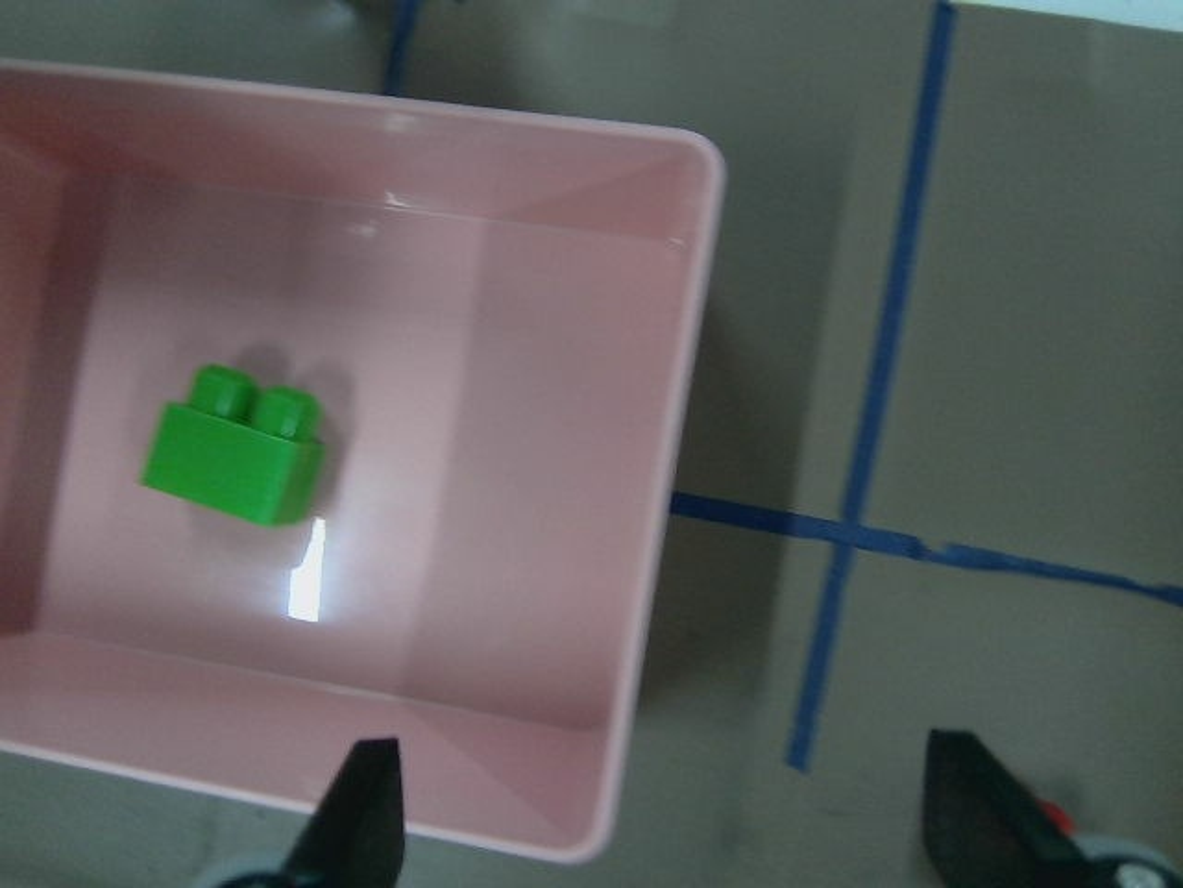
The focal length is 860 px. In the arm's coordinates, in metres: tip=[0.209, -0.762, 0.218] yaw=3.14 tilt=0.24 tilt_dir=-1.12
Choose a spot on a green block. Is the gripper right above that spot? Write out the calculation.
Green block: pixel (235, 452)
Going straight down, the gripper lands at: (679, 626)
Offset right in the picture ≈ -0.181 m
Offset up in the picture ≈ 0.078 m
Picture right, in the arm's axes = (cos(yaw), sin(yaw)) = (cos(3.14), sin(3.14)) = (-1.000, 0.002)
Picture up, in the arm's axes = (-sin(yaw), cos(yaw)) = (-0.002, -1.000)
Move = offset right × picture right + offset up × picture up = -0.181 × (-1.000, 0.002) + 0.078 × (-0.002, -1.000) = (0.181, -0.078) m
New position = tip + move = (0.209, -0.762) + (0.181, -0.078) = (0.390, -0.840) m
Distance to move = √(0.181² + (-0.078)²) = 0.197 m
Lined up (within 0.02 m)? 0.197 ≥ 0.02, so no
